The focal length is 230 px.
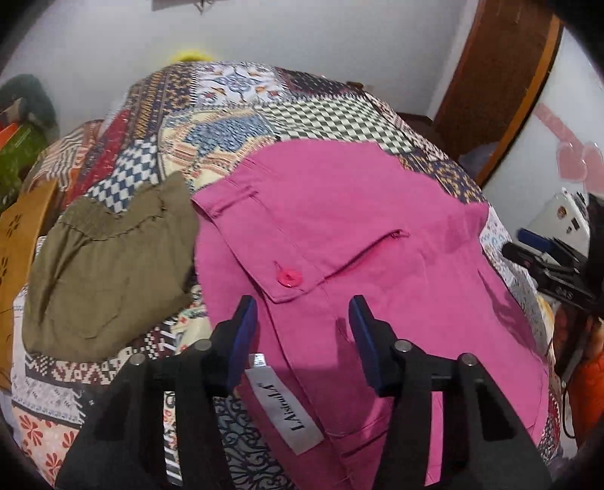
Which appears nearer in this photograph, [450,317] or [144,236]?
[450,317]

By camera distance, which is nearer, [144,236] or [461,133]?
[144,236]

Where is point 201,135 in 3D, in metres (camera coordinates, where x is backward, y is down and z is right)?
(-0.288, -0.156, -0.148)

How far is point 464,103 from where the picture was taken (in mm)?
1373

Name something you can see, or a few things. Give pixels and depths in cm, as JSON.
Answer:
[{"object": "white label", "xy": [286, 408], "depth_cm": 10.2}, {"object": "olive garment", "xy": [105, 271], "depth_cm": 16.4}, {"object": "pink pants", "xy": [359, 245], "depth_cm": 18.1}, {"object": "pink button", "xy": [288, 278], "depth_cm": 15.6}]

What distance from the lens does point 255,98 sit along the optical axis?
1.330 ft

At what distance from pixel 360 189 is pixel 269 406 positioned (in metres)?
0.22

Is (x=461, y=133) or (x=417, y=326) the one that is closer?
(x=417, y=326)

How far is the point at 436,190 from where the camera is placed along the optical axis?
28.8cm

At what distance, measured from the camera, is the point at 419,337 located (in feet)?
0.48

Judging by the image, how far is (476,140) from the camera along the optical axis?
1.42 metres

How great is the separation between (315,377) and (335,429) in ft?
0.11

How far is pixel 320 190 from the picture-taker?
223 mm

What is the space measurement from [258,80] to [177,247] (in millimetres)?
478

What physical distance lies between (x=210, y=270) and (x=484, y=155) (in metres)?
1.84

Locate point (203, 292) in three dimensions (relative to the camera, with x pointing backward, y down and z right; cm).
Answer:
(-14.3, 3.3, -6.6)

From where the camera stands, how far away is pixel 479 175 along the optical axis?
1.04 meters

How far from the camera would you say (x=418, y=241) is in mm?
193
